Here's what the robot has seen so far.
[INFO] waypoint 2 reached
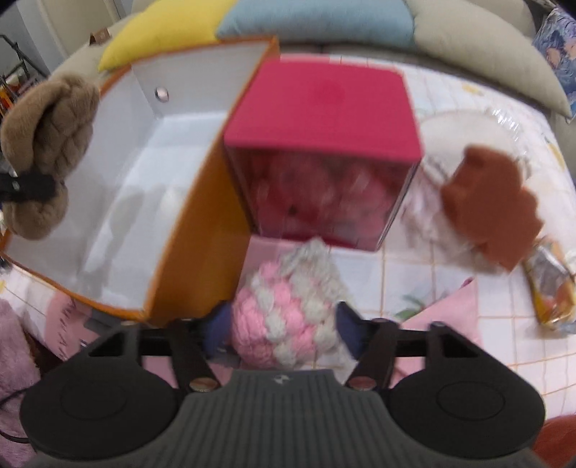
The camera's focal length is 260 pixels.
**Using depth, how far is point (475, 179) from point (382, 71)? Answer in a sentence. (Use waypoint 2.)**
Point (475, 179) and point (382, 71) are 11.2cm apart.

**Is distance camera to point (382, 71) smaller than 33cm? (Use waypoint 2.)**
yes

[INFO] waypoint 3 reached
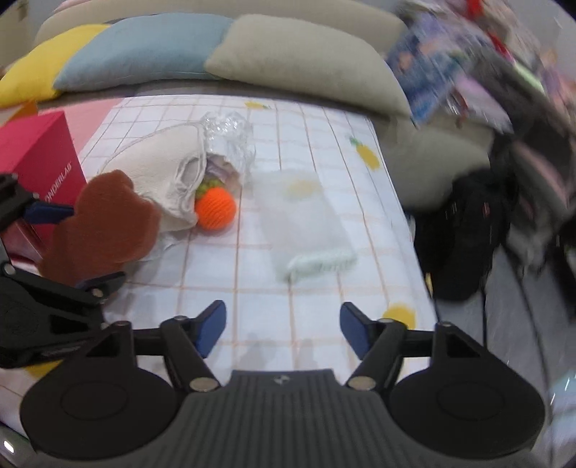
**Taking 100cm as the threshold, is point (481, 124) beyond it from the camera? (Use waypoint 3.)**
no

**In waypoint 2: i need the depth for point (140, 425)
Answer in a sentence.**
The camera sees point (140, 425) at a depth of 3.9cm.

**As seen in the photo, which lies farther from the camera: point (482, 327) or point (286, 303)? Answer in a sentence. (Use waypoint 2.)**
Of the pair point (482, 327) and point (286, 303), the one farther out is point (482, 327).

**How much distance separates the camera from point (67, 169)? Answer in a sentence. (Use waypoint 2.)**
Point (67, 169) sits 14.6cm from the camera.

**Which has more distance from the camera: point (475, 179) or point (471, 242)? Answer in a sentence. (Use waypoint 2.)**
Of point (471, 242) and point (475, 179), the more remote from the camera is point (471, 242).

